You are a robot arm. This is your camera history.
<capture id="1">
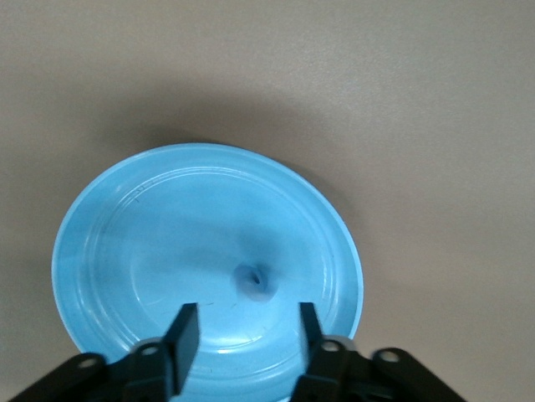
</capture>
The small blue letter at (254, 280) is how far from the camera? 22.3 centimeters.
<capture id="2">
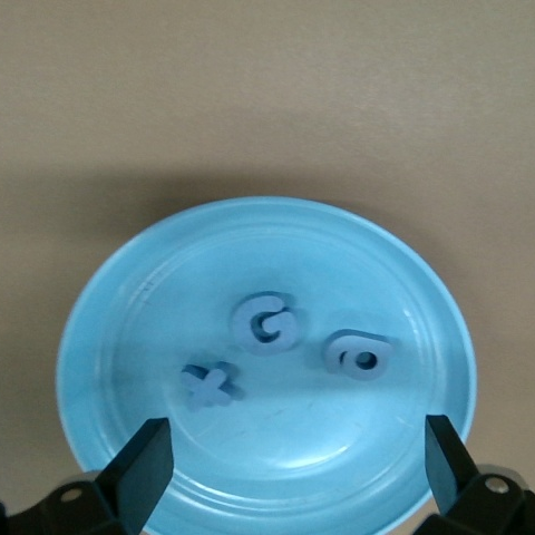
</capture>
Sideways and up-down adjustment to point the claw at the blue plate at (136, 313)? Left 7.9 centimeters; up 3.4 centimeters.
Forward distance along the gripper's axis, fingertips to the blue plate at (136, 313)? 4.6 centimeters.
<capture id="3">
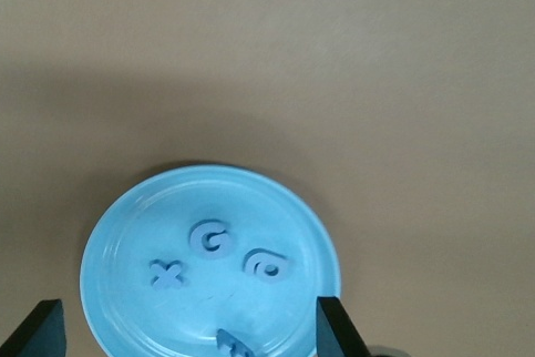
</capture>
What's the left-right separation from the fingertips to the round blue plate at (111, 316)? Left 7.3 centimeters.
